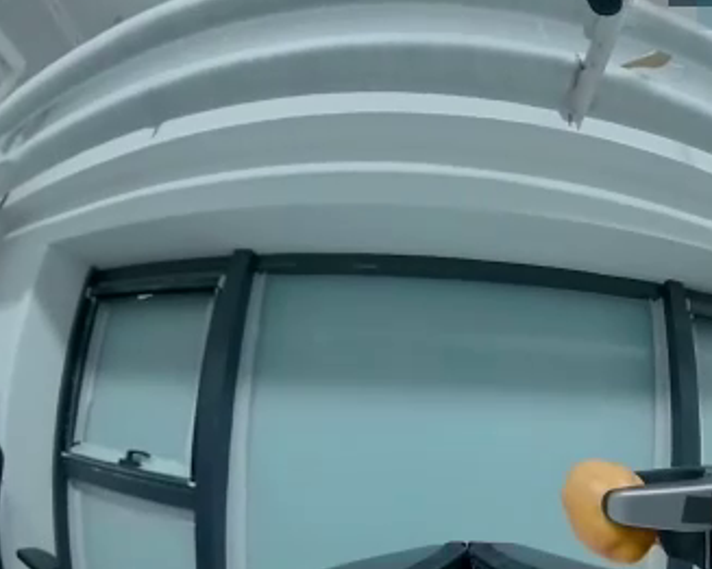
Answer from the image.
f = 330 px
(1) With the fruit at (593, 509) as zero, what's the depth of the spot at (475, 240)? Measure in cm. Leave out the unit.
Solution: 90.7
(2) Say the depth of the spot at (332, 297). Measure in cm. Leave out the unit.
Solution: 130.4
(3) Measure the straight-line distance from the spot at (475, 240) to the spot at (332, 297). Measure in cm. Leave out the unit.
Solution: 57.1
